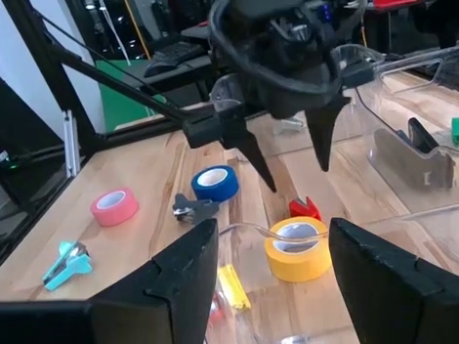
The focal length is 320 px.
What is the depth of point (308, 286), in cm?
26.8
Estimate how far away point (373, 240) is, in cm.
8.6
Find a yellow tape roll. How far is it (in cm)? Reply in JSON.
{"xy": [299, 260], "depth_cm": 26.7}
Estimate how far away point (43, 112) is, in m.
2.979
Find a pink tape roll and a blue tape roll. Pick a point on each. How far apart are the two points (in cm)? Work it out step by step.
Pink tape roll: at (115, 206), depth ≈ 43.0 cm
Blue tape roll: at (215, 181), depth ≈ 43.8 cm
Difference across the image ≈ 13.9 cm
Depth difference = 43.8 − 43.0 = 0.8 cm
Distance = √(difference across the image² + depth difference²) = √(13.9² + 0.8²) = 13.9 cm
